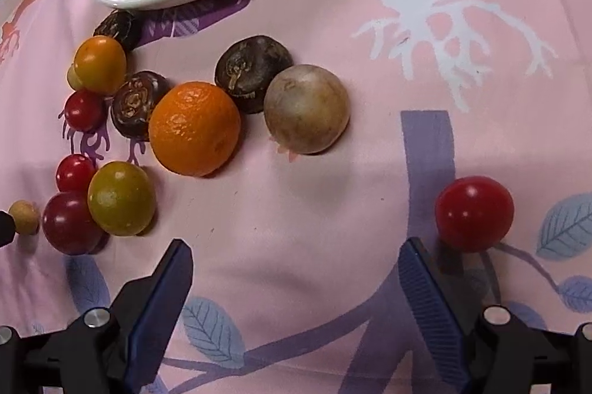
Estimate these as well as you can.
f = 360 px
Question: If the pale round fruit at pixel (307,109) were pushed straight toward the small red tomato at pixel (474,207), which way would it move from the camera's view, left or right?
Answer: Right

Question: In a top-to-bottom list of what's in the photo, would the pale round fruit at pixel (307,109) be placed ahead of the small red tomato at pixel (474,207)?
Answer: Yes

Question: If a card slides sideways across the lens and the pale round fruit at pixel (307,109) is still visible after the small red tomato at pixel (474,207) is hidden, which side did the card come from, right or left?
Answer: Right

